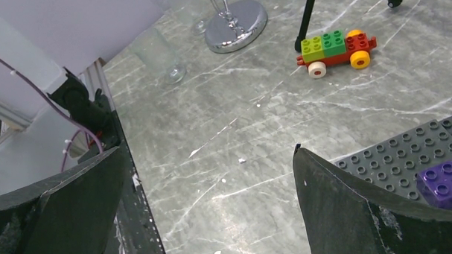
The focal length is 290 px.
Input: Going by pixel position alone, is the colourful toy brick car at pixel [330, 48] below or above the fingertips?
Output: Above
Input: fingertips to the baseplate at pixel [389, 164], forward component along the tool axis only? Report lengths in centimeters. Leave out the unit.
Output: 9.8
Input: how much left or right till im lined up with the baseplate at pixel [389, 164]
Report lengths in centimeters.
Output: right: 20.6
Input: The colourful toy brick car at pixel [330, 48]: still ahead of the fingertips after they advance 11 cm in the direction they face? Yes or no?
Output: Yes
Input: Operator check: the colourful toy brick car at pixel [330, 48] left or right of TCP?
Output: right
